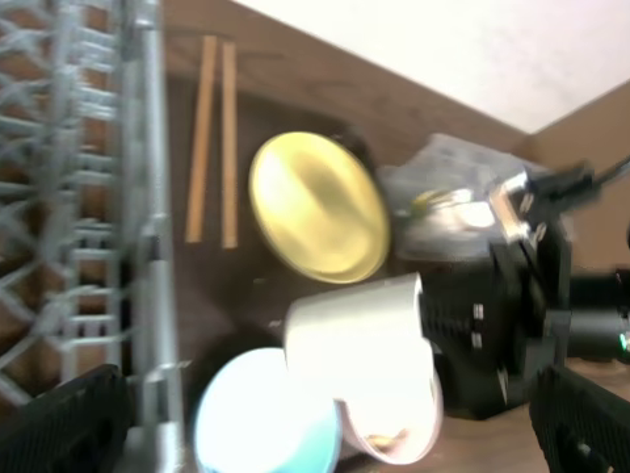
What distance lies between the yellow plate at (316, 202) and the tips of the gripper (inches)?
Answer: 16.1
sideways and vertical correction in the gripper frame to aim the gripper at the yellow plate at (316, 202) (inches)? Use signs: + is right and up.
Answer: [-0.4, -4.4]
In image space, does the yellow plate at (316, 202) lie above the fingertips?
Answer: yes
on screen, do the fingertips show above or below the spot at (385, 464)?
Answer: above
